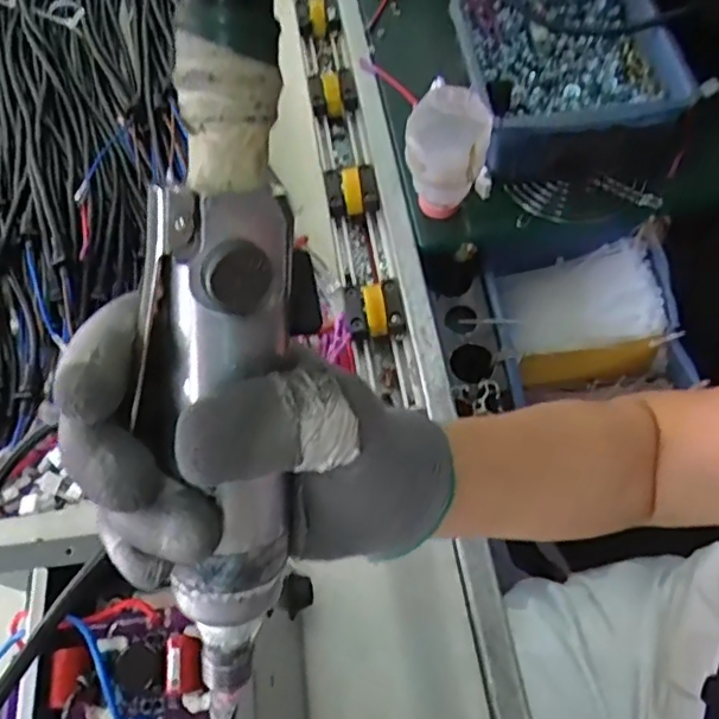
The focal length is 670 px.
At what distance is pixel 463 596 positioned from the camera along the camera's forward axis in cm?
46.0

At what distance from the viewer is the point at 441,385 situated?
21.63 inches

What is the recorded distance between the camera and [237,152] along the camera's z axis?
178 millimetres

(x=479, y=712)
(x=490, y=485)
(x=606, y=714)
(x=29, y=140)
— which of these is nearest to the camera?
(x=490, y=485)

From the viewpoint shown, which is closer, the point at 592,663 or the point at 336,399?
the point at 336,399

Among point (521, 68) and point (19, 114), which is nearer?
point (521, 68)

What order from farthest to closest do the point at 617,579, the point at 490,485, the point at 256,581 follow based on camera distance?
the point at 617,579, the point at 490,485, the point at 256,581

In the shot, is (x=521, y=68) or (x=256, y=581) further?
(x=521, y=68)

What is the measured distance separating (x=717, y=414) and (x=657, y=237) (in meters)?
0.33

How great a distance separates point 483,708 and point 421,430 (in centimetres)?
27.8

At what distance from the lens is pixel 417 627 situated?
1.497 feet

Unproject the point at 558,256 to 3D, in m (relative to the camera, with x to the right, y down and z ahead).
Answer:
(0.197, -0.101, 0.666)

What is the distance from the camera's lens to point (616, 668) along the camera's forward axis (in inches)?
20.19

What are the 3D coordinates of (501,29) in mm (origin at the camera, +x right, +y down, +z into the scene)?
(137, -318, 649)

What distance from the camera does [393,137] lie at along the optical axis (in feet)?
2.25

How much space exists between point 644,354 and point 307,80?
50.3 centimetres

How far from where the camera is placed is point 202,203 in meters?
0.18

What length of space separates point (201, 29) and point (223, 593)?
164 millimetres

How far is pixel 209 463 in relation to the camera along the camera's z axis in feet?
0.58

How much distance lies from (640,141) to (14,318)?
24.55 inches

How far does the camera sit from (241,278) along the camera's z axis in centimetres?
18.1

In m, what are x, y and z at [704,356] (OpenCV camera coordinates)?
(0.530, -0.005, 1.036)

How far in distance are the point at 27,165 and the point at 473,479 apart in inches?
27.15
